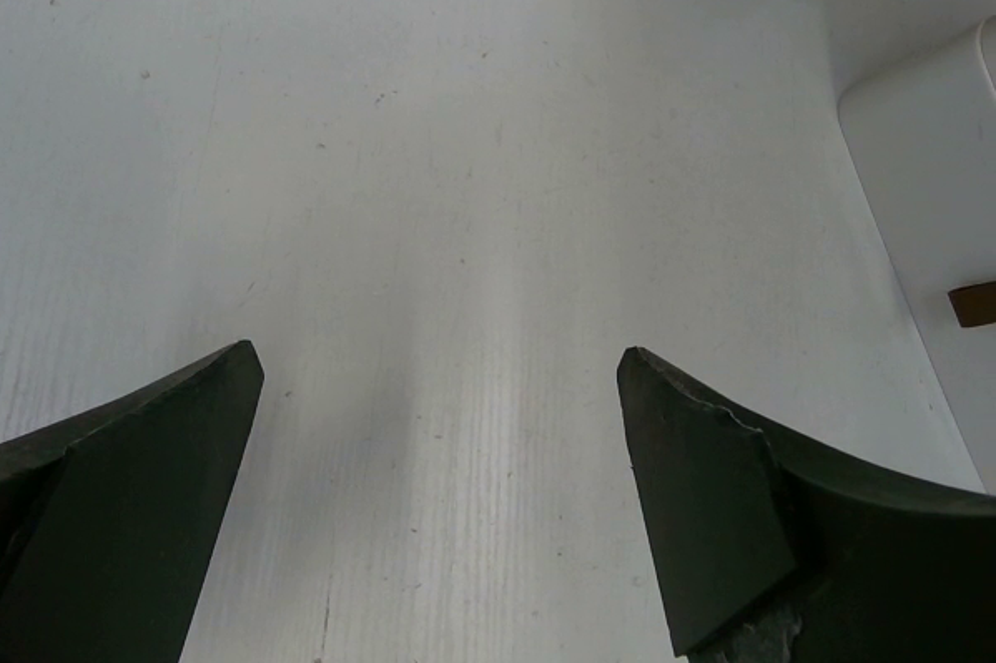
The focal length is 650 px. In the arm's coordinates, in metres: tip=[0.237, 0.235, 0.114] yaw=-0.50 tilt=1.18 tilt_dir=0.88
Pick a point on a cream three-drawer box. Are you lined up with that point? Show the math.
Cream three-drawer box: at (930, 198)
Where the gripper would land if it went straight down: (335, 396)
Error right in the picture ≈ 0.302 m
Error up in the picture ≈ 0.114 m
Picture right, in the arm's axes = (cos(yaw), sin(yaw)) = (cos(-0.50), sin(-0.50)) = (0.878, -0.479)
Picture up, in the arm's axes = (-sin(yaw), cos(yaw)) = (0.479, 0.878)
Move = error right × picture right + error up × picture up = 0.302 × (0.878, -0.479) + 0.114 × (0.479, 0.878) = (0.320, -0.045) m
New position = tip + move = (0.237, 0.235) + (0.320, -0.045) = (0.557, 0.190) m
Distance to move = √(0.320² + (-0.045)²) = 0.323 m
Lined up (within 0.02 m)? 0.323 ≥ 0.02, so no
